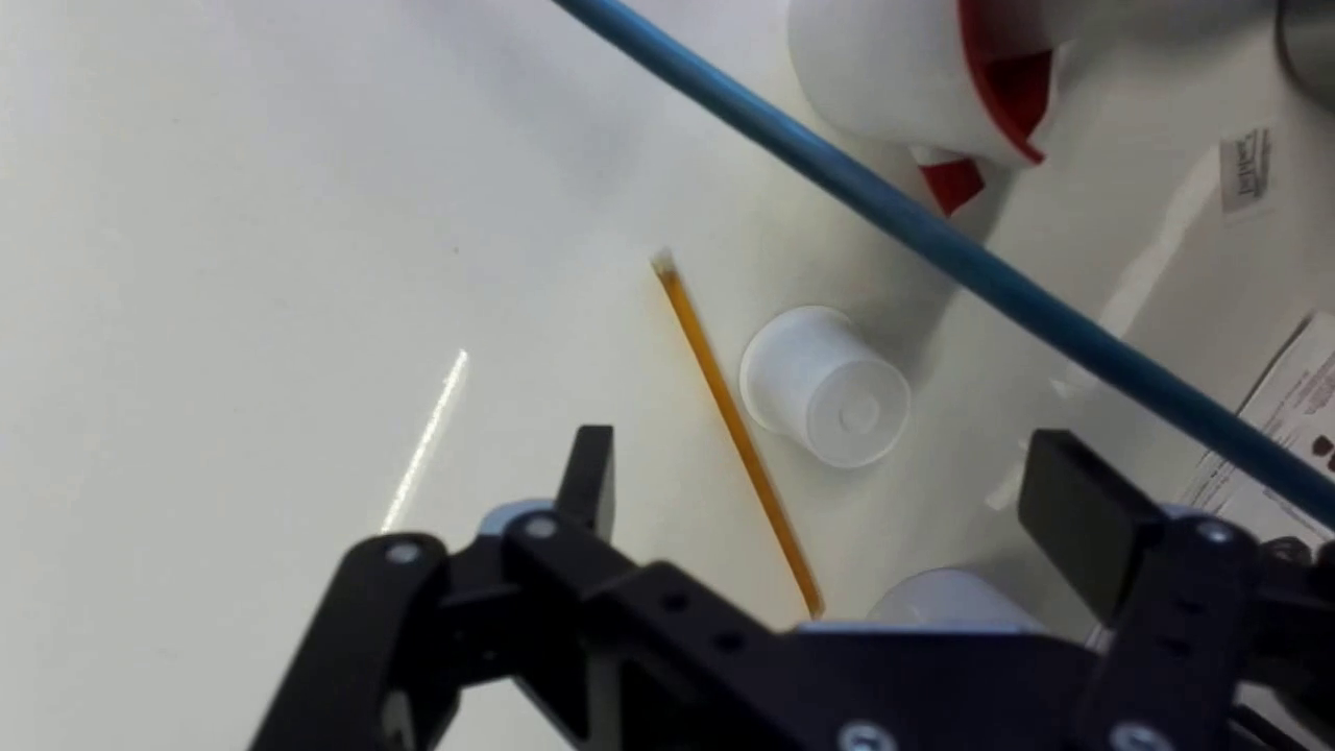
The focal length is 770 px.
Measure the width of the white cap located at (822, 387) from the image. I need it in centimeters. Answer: 4.0 centimeters.
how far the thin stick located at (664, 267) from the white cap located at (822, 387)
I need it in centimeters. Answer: 6.8 centimeters.
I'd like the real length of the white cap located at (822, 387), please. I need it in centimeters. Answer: 6.1 centimeters.
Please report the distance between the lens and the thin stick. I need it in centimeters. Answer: 26.1 centimeters.
